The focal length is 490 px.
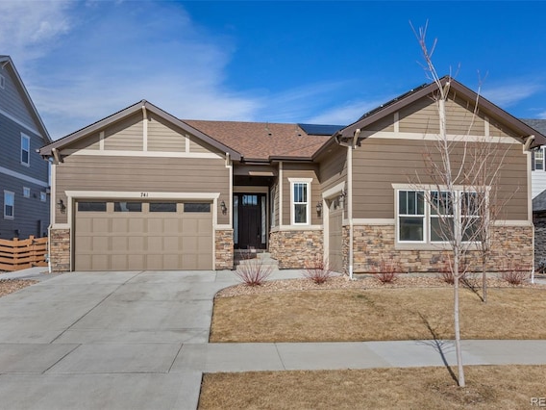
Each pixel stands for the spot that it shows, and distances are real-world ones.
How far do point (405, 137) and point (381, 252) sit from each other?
3.45 m

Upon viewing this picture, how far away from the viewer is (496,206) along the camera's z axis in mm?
12650

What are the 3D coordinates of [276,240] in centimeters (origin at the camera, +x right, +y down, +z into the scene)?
(12, 126, 1752)

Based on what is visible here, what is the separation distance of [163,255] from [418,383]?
11.0 metres

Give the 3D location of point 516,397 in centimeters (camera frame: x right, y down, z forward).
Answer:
(290, 230, 573)

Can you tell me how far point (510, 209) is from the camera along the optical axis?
14368 mm

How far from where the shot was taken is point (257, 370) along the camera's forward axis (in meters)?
6.78

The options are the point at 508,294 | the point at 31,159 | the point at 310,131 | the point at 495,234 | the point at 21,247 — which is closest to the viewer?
the point at 508,294

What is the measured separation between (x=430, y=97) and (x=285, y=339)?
8691mm

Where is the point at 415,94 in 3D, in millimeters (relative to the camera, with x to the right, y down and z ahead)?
(4076, -3142, 13806)

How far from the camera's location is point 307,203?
1713cm

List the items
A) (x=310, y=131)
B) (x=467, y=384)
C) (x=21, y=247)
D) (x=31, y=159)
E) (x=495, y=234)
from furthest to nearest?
(x=31, y=159) > (x=310, y=131) > (x=21, y=247) > (x=495, y=234) > (x=467, y=384)

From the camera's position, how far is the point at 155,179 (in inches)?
624

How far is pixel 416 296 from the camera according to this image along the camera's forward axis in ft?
36.9

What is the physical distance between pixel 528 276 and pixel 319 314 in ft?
25.7

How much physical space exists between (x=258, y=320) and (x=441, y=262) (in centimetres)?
675

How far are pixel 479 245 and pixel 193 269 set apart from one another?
28.8 ft

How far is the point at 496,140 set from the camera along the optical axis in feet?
47.3

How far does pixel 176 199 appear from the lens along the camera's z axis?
16.0 metres

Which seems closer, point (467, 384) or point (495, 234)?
point (467, 384)

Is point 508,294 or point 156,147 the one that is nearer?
point 508,294

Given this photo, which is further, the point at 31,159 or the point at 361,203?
the point at 31,159

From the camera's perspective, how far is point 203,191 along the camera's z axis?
16.0 metres
